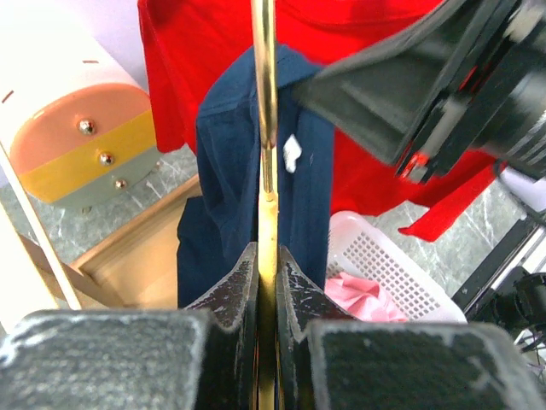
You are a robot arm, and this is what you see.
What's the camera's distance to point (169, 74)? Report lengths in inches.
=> Roughly 17.6 in
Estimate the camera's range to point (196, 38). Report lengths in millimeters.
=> Roughly 386 mm
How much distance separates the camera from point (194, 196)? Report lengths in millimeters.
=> Roughly 638 mm
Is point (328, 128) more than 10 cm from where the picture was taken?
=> Yep
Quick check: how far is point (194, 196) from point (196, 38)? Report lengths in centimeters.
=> Roughly 31.2 cm
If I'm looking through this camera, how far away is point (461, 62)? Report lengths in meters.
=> Roughly 0.142 m
